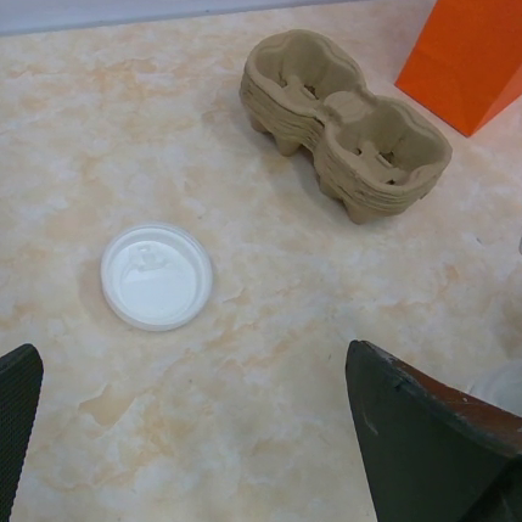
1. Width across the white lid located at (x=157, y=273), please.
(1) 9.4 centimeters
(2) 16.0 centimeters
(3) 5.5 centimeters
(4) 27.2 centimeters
(1) 9.4 centimeters
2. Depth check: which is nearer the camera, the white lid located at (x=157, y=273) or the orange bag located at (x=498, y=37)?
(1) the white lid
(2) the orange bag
(1) the white lid
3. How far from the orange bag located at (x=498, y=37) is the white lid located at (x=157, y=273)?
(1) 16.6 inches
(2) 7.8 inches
(1) 16.6 inches
